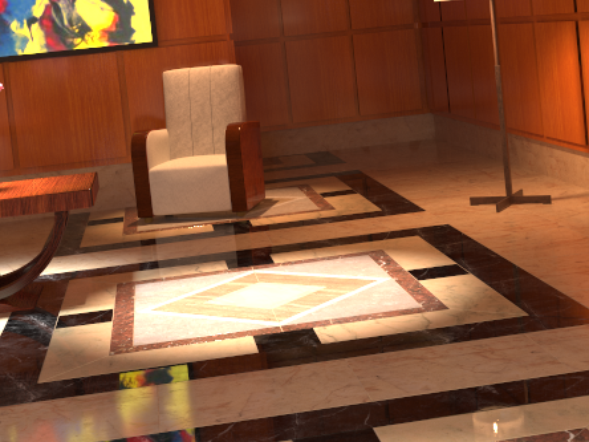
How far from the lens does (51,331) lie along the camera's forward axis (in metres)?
5.08

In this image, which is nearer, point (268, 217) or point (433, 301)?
point (433, 301)

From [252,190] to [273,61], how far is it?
3234mm

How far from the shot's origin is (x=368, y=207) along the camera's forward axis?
7.42m

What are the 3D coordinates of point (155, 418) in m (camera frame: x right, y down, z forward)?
(-0.43, 0.61, 3.79)

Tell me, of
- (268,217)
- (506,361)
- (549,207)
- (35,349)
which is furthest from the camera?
(268,217)

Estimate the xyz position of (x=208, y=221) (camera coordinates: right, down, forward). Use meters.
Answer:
(-0.54, 0.00, 7.55)

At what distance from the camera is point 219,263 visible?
6.14 meters

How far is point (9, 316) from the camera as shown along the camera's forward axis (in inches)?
214

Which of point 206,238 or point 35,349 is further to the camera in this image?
point 206,238

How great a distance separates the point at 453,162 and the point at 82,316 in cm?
451

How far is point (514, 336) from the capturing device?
14.0ft

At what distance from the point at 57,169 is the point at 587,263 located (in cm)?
438

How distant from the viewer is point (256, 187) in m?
7.78

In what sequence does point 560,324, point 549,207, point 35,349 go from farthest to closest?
point 549,207
point 35,349
point 560,324

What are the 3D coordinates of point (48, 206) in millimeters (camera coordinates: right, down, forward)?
(-1115, -70, 5377)

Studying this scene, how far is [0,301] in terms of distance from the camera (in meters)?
5.55

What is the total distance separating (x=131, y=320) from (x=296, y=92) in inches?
231

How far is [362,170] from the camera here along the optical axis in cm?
923

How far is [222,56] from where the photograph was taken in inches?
331

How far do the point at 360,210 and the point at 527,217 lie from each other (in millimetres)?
1199

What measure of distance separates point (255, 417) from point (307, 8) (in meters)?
7.37

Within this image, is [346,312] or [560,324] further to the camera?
[346,312]
